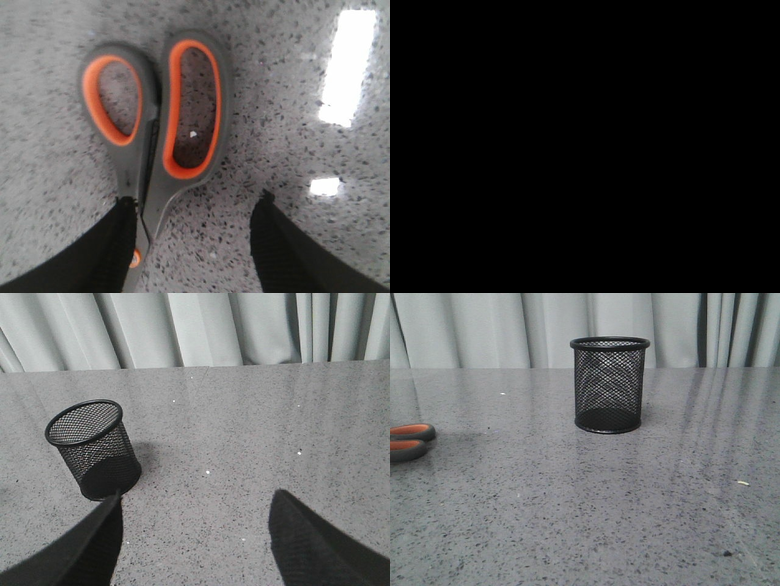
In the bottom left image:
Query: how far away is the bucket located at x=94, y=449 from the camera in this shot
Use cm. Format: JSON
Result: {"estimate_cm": 33.4}
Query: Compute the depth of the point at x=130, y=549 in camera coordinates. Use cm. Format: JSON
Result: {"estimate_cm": 31.4}
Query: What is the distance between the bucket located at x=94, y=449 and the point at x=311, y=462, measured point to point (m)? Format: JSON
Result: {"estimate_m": 0.260}
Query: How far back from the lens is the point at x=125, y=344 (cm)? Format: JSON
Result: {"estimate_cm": 67.7}
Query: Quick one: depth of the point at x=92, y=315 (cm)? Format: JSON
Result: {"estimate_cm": 63.3}
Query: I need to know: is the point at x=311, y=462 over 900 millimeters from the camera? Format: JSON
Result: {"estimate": false}
